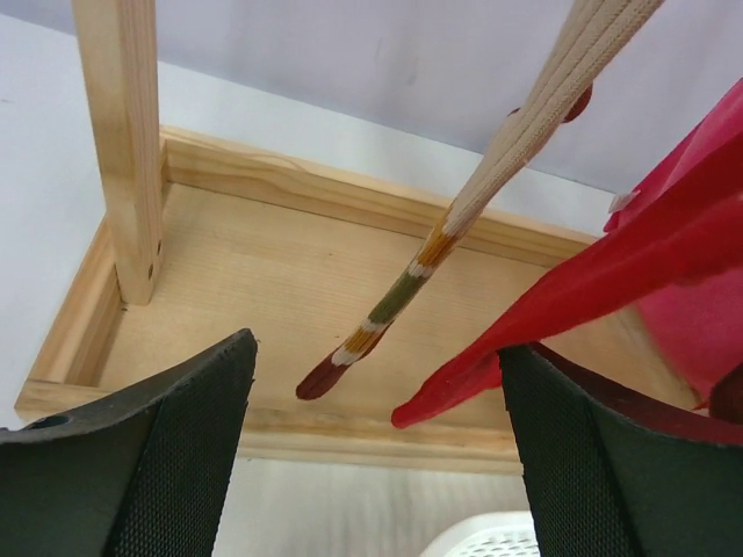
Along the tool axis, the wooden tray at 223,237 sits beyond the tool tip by 0.18 metres.
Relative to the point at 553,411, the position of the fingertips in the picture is higher.
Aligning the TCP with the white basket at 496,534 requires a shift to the right.
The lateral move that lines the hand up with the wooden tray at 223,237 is 0.12 metres left.
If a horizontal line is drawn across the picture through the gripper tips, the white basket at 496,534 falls below it.
